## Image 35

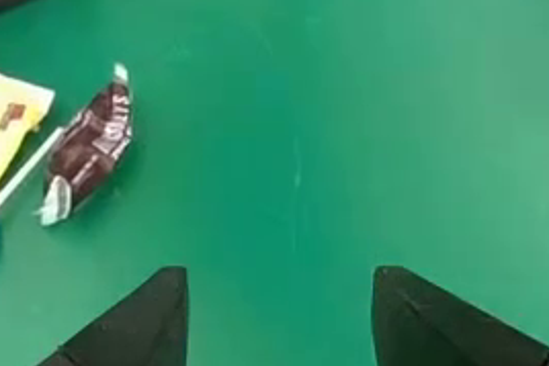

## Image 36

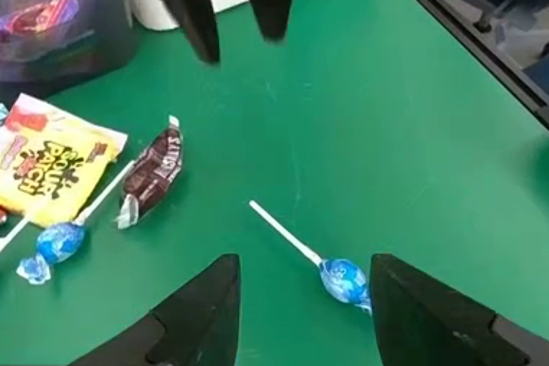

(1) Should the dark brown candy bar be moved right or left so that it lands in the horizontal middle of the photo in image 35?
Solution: Right.
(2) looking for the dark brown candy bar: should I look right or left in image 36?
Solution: Left.
